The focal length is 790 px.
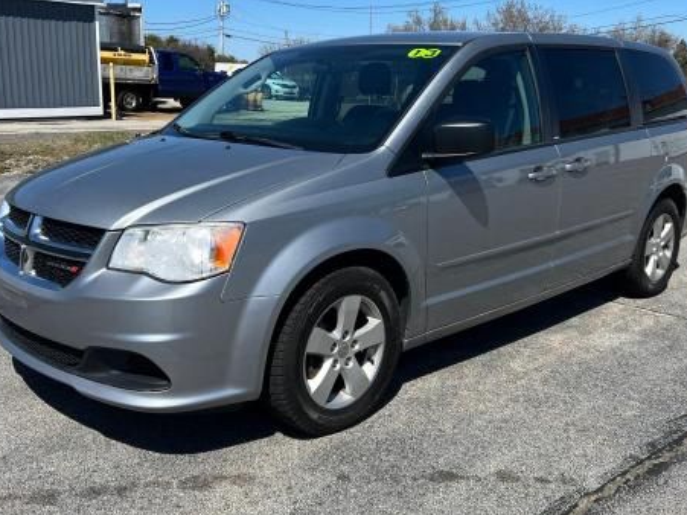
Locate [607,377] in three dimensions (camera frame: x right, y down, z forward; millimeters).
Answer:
(1442, 652, 4435)

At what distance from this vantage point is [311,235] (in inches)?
130

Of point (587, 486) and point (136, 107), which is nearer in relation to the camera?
point (587, 486)

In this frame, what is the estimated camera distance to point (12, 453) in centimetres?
338

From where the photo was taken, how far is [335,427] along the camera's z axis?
143 inches

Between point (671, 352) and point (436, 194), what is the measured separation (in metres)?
2.03

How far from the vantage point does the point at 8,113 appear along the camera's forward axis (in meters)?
22.2

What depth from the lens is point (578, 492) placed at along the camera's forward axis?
322 centimetres

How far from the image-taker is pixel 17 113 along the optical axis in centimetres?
2241

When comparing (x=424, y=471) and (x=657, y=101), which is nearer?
(x=424, y=471)

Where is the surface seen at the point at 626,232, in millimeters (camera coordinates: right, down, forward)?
(1897, -171, 5381)

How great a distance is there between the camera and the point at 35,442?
11.4ft

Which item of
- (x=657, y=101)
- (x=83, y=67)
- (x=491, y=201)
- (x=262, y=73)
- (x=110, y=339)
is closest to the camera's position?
(x=110, y=339)

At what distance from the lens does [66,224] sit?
329cm

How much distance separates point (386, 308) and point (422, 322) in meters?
0.33

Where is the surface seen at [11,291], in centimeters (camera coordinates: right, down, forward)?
(-145, 15, 344)

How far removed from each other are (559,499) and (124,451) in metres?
1.81

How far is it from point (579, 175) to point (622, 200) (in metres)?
0.68

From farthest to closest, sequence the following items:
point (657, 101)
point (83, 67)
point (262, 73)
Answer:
point (83, 67) → point (657, 101) → point (262, 73)

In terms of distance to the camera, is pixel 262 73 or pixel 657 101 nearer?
pixel 262 73

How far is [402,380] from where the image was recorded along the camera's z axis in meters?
4.30

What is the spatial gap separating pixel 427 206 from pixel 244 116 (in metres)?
1.30

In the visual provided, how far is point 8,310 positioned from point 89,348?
0.60 metres
